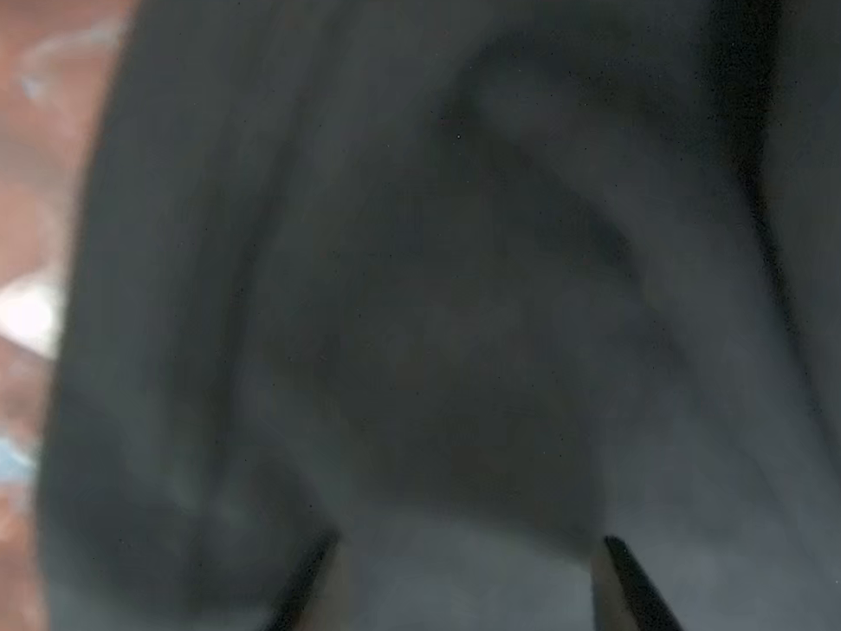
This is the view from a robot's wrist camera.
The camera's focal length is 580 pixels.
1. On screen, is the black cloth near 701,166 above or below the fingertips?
above
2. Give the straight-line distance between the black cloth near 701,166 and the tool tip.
2.8 inches
